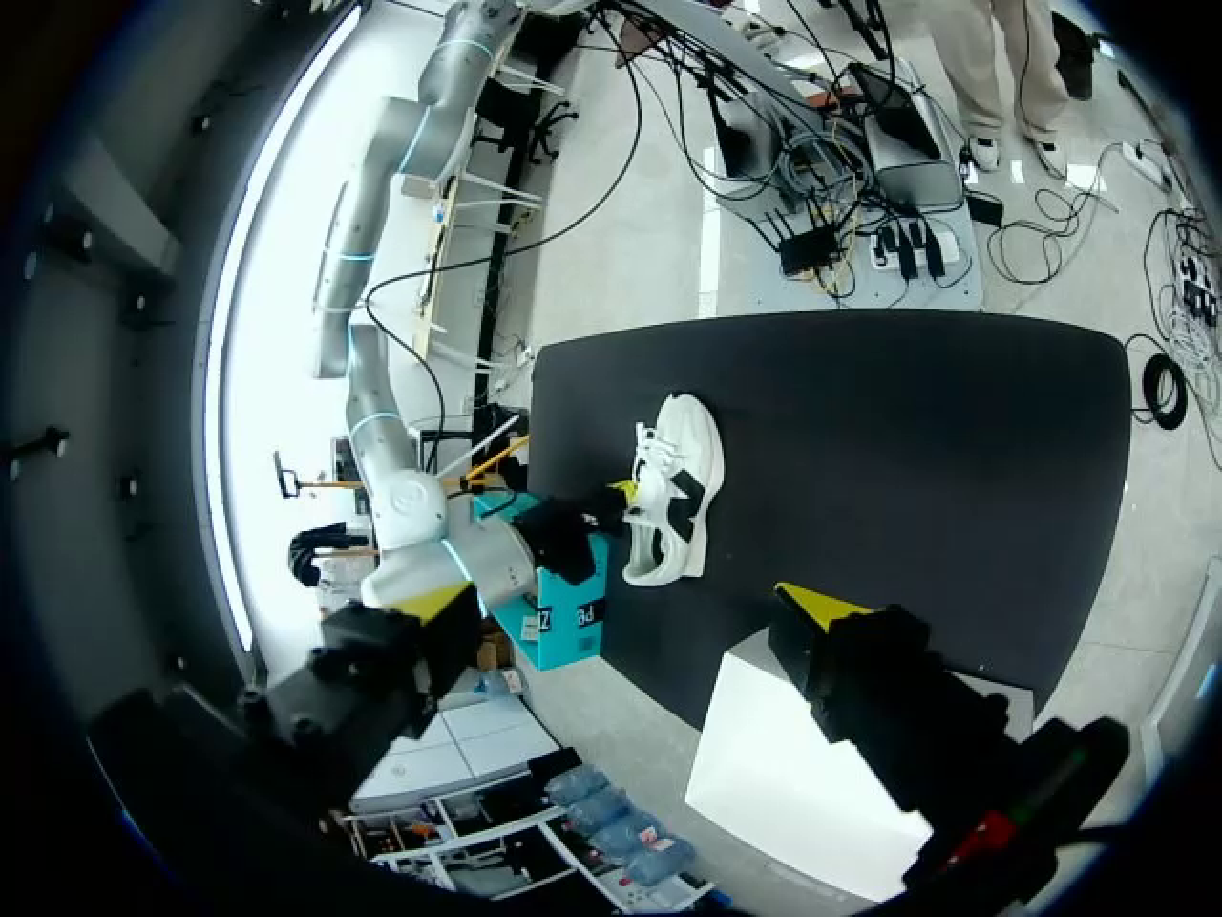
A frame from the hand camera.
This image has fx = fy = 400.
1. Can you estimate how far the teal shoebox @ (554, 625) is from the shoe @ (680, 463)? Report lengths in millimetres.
That's roughly 432 millimetres.
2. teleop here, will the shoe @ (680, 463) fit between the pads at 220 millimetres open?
Yes
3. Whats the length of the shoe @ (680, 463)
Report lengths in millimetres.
I'd say 280 millimetres.
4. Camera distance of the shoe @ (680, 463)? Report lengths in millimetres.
Somewhere near 558 millimetres.
